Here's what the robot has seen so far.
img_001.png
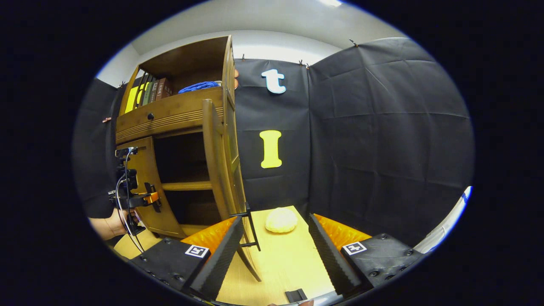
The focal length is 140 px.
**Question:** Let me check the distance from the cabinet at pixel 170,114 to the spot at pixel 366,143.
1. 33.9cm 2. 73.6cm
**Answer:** 1.

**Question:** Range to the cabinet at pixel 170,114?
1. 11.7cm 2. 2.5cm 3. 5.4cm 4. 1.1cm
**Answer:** 1.

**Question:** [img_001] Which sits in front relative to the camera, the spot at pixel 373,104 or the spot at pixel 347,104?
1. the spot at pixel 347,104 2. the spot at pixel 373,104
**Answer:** 2.

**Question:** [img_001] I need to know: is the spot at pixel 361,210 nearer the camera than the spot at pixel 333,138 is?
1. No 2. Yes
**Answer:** 2.

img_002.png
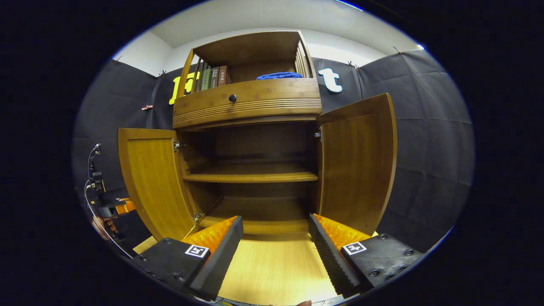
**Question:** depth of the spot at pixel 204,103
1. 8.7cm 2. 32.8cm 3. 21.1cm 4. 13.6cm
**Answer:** 4.

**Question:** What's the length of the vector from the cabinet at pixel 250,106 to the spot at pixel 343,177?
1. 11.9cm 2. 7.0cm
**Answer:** 1.

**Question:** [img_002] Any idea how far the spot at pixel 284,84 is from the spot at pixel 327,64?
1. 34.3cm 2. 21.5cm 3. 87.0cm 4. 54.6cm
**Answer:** 1.

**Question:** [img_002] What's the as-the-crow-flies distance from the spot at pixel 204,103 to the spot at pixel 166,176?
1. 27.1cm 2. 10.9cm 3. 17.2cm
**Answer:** 2.

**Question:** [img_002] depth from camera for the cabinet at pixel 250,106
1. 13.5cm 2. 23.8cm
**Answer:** 1.

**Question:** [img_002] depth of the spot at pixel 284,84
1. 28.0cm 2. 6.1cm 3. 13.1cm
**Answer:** 3.

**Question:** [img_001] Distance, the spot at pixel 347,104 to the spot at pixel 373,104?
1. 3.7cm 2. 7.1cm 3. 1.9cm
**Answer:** 2.

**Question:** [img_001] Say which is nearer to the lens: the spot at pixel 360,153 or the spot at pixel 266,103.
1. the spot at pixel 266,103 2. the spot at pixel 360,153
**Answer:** 2.

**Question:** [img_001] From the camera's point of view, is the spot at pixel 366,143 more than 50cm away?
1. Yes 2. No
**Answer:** 2.

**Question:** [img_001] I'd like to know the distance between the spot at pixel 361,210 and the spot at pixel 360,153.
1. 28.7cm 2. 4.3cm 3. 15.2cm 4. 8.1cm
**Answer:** 3.

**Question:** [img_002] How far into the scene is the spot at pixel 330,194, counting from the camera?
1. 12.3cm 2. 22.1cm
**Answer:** 1.

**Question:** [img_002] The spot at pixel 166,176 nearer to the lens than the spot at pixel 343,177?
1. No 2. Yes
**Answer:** 1.

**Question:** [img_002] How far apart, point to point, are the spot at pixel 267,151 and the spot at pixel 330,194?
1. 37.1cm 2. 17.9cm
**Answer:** 2.

